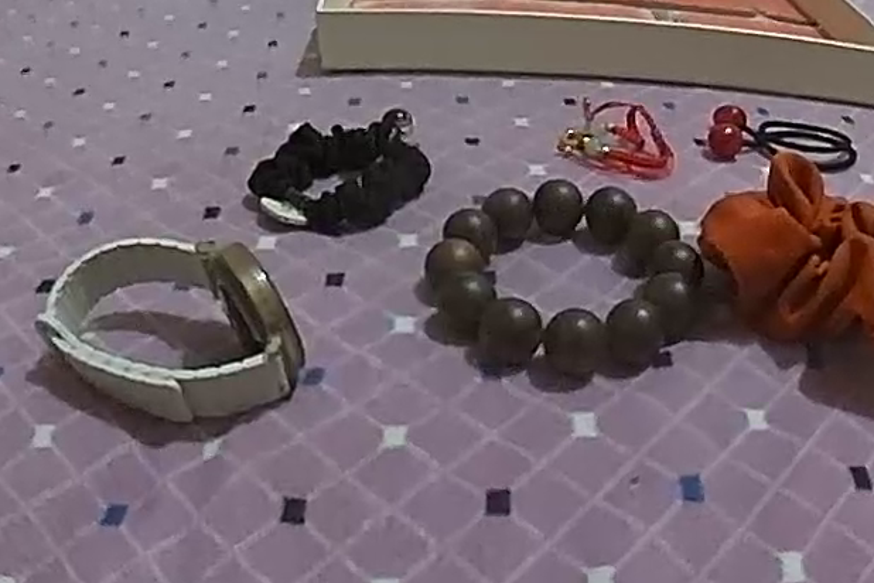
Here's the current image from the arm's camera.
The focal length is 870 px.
Prompt: Can you tell whether the black scrunchie at (x=375, y=163) is broader than 10 cm? Reply YES or NO.
Response: NO

Prompt: What's the range from the camera to the white watch at (x=265, y=374) (centimetres)?
Response: 25.0 cm

Prompt: The black scrunchie at (x=375, y=163) and the orange scrunchie at (x=815, y=265): which of them is farther from the lens?
Response: The black scrunchie

